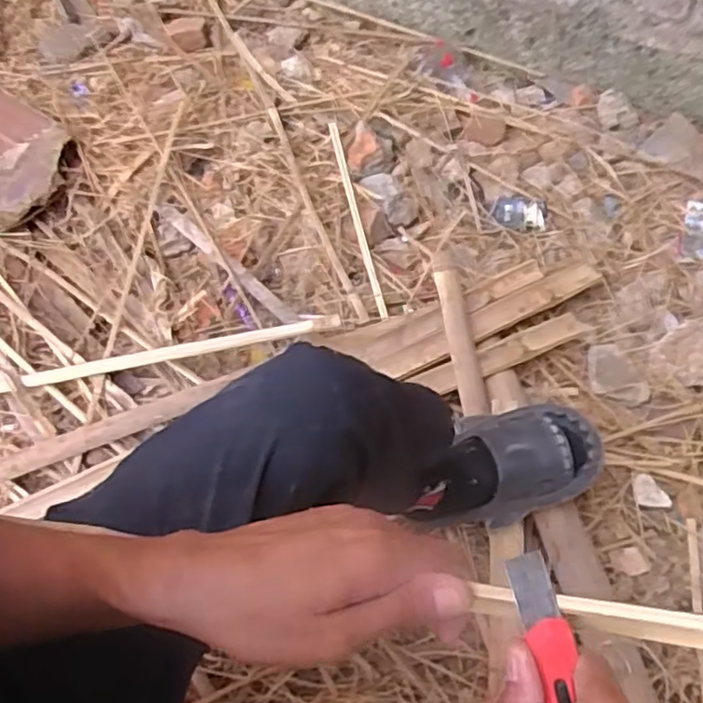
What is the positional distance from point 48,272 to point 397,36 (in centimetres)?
81.1

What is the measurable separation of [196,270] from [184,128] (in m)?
0.276

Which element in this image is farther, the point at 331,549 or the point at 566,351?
the point at 566,351

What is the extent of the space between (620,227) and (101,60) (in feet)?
3.252

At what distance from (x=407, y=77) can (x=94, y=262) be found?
681 millimetres

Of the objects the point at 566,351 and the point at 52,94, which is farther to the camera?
the point at 52,94

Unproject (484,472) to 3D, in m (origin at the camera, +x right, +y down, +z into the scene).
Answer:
(0.169, 0.153, 0.867)

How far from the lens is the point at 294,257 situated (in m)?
1.118

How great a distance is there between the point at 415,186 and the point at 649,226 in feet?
1.367

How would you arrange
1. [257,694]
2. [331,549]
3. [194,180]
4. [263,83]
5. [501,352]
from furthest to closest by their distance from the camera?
[263,83], [194,180], [501,352], [257,694], [331,549]

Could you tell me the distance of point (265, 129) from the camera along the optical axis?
1195 millimetres

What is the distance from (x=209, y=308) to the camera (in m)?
1.077

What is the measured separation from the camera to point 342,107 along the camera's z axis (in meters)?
1.230

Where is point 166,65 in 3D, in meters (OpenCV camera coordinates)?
(-0.350, -0.539, 1.255)

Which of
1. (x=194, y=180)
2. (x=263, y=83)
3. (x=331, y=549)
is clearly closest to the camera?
(x=331, y=549)

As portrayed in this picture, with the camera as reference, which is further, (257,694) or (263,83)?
(263,83)

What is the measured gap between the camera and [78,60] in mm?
1230

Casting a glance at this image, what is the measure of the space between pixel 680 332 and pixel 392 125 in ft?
1.988

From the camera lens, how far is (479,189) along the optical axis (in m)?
1.202

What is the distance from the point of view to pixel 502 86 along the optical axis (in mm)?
1315

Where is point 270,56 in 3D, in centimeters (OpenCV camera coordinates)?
(-15.8, -57.6, 129.8)

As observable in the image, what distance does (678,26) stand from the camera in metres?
1.156

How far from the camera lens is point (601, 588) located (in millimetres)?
921
